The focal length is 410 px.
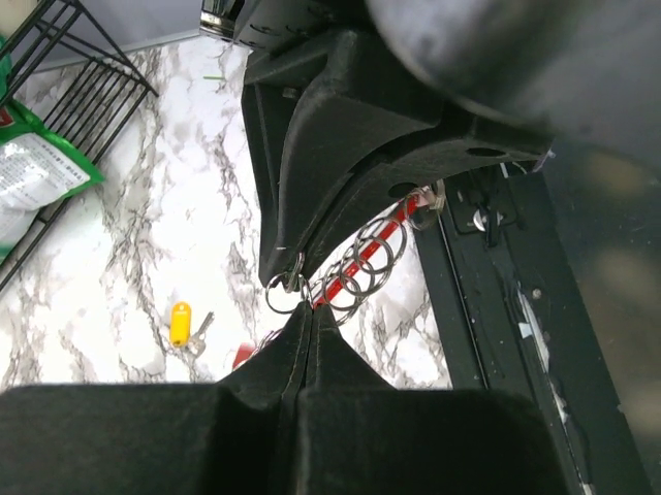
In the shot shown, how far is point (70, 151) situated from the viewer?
0.447 metres

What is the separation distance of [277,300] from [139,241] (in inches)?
7.21

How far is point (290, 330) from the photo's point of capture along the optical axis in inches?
4.21

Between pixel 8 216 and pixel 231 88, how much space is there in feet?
0.957

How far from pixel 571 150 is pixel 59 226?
62.7 cm

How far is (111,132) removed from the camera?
51.7 cm

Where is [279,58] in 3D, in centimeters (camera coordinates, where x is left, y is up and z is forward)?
(1.4, 4.9, 10.1)

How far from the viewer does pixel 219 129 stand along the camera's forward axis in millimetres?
510

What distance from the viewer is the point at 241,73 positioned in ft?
1.731

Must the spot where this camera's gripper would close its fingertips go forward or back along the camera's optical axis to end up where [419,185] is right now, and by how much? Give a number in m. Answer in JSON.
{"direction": "back", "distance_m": 0.039}

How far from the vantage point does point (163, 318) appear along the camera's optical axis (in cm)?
46.0

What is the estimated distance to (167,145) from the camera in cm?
50.9

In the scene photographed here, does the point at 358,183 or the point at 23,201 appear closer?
the point at 358,183

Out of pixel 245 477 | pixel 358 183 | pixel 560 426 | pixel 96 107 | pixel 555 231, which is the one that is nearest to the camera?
pixel 245 477

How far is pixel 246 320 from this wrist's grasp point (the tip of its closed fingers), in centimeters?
32.3

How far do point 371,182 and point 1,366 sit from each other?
0.544m

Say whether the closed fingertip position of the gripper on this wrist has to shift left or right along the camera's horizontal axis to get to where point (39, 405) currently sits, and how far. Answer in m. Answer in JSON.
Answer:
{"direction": "left", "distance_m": 0.017}

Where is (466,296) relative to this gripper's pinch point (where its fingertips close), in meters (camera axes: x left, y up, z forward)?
(-0.154, -0.030, 0.299)

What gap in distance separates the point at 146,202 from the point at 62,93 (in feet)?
0.670

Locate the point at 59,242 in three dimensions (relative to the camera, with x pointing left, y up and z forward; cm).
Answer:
(33.4, 1.2, 48.8)

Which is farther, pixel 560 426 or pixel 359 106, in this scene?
pixel 560 426

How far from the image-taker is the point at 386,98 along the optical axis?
0.065 m

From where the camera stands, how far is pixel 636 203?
0.457 metres

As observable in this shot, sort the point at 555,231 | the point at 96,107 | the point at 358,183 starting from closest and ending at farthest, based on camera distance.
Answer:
the point at 358,183 → the point at 555,231 → the point at 96,107

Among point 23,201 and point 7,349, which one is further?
point 7,349

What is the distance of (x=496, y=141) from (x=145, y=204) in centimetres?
49.3

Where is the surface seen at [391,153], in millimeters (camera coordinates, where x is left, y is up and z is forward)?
(-14, 23, 95)
